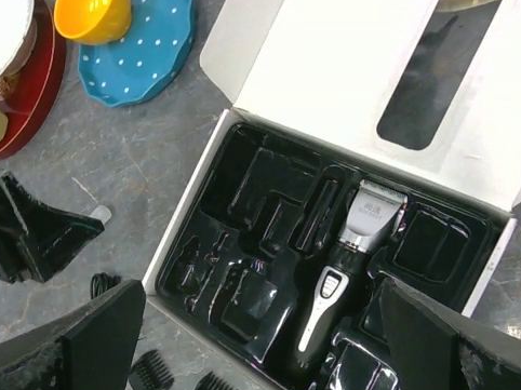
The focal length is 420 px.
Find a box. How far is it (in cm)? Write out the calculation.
Position in the image: (320, 61)
Edge pixels: (201, 57), (511, 230)
Size in the image = sqrt((511 - 201)**2 + (230 - 57)**2) = 355 px
True size ~ 28.4 cm
Distance = focal length * true size / size in the image = 420 * 28.4 / 355 = 33.6 cm
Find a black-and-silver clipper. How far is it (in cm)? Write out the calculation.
Position in the image: (375, 212)
Edge pixels: (303, 378), (386, 188)
Size in the image = sqrt((386 - 303)**2 + (378 - 188)**2) = 207 px
True size ~ 17.3 cm
Distance = focal length * true size / size in the image = 420 * 17.3 / 207 = 35.1 cm
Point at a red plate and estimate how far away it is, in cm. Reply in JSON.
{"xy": [27, 105], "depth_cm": 65.9}
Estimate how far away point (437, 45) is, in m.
0.380
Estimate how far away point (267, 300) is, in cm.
37.1
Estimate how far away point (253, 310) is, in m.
0.375
